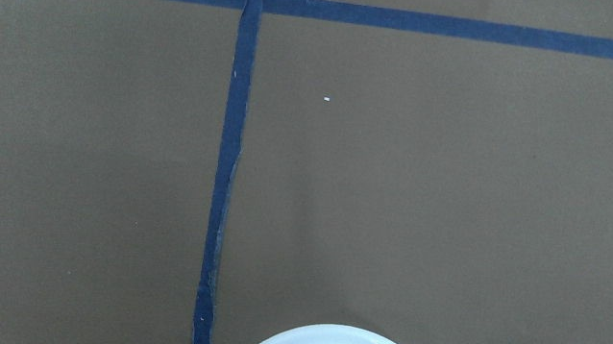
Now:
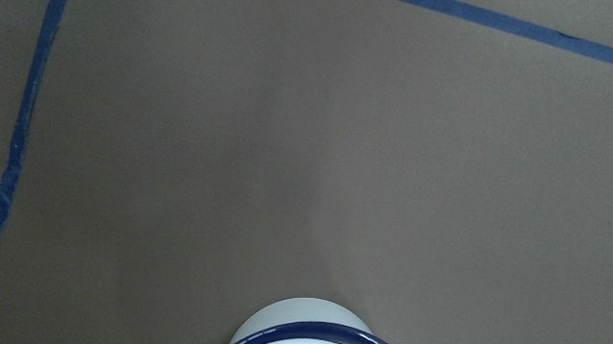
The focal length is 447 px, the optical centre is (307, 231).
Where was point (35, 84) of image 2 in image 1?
[218, 234]
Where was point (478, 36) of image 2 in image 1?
out of view
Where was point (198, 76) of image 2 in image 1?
[425, 197]
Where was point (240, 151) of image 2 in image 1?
[495, 286]
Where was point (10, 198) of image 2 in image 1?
out of view
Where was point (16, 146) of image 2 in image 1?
[203, 319]
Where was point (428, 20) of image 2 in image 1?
out of view
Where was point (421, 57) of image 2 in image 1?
out of view
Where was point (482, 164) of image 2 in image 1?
out of view
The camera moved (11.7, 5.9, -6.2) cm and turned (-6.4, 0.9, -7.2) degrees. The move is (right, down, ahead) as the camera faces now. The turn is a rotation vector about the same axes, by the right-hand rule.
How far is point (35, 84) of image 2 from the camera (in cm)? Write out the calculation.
In image 1: (218, 234)
Lens distortion: small
With the camera's turn undone = (218, 234) rotated by (6.4, -0.9, 7.2) degrees = (214, 172)
Parallax in x = 214 - 35 = 179 px
Pixels from centre = 214 - 307 = -93 px
Depth = (focal length * move right - pixels from centre * move ahead) / parallax = (447 * 11.7 - (-93) * (-6.2)) / 179 = (5229.9 - 576.6) / 179 = 4653.3 / 179 = 26.0 cm
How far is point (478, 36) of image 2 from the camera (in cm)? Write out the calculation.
In image 1: out of view, so can't triangulate
Estimated depth: about 26.8 cm
